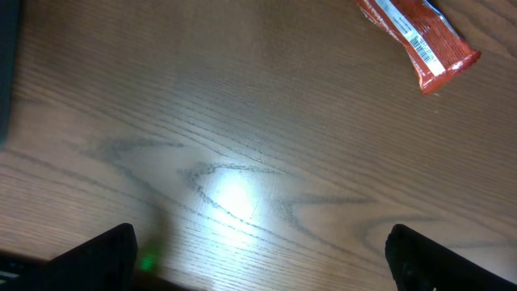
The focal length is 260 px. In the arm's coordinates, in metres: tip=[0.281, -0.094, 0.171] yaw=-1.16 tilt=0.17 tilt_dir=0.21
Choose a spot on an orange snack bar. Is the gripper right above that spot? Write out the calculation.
Orange snack bar: at (442, 56)
Going straight down, the gripper lands at: (253, 128)
Offset right in the image ≈ 0.173 m
Offset up in the image ≈ 0.073 m
Image right, in the arm's axes = (cos(yaw), sin(yaw)) = (cos(-1.16), sin(-1.16)) = (0.399, -0.917)
Image up, in the arm's axes = (-sin(yaw), cos(yaw)) = (0.917, 0.399)
Move = offset right · image right + offset up · image up = 0.173 · (0.399, -0.917) + 0.073 · (0.917, 0.399) = (0.136, -0.130) m
New position = tip + move = (0.281, -0.094) + (0.136, -0.130) = (0.417, -0.224) m
Length of the move = √(0.136² + (-0.130)²) = 0.188 m
Lined up (within 0.02 m)? 0.188 ≥ 0.02, so no
